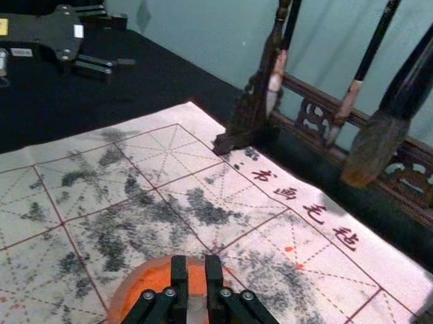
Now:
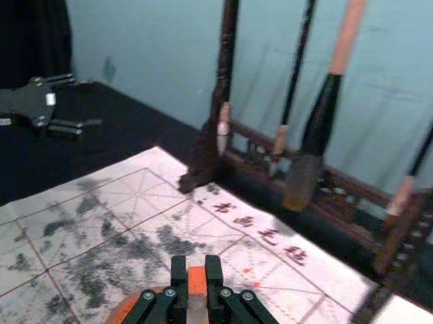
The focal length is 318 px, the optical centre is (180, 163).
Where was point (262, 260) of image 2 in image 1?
[307, 239]
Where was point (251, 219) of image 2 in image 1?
[294, 191]
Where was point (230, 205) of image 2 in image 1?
[271, 174]
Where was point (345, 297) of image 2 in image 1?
[406, 295]
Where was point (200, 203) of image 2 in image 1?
[237, 168]
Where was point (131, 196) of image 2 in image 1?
[160, 152]
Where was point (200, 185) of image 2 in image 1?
[237, 148]
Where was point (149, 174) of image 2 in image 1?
[180, 130]
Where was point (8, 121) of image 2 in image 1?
[29, 52]
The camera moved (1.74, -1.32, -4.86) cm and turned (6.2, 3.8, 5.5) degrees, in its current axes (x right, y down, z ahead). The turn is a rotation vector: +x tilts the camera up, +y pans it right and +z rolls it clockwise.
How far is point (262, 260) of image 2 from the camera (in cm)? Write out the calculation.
Same point in image 1: (307, 239)
Lens distortion: small
Corrected for the turn = (307, 239) rotated by (-6.2, -3.8, -5.5) degrees = (295, 262)
Disparity in x = 295 - 262 = 33 px
Pixels from centre = 295 - 180 = 115 px
Depth = (focal length * move right - pixels from centre * move ahead) / disparity = (318 * 1.74 - 115 * (-4.86)) / 33 = (553.32 - (-558.9)) / 33 = 1112.22 / 33 = 33.7 cm
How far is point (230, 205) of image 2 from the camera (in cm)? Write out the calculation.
Same point in image 1: (271, 174)
Lens distortion: small
Corrected for the turn = (271, 174) rotated by (-6.2, -3.8, -5.5) degrees = (251, 200)
Disparity in x = 251 - 230 = 21 px
Pixels from centre = 251 - 180 = 71 px
Depth = (focal length * move right - pixels from centre * move ahead) / disparity = (318 * 1.74 - 71 * (-4.86)) / 21 = (553.32 - (-345.06)) / 21 = 898.38 / 21 = 42.8 cm
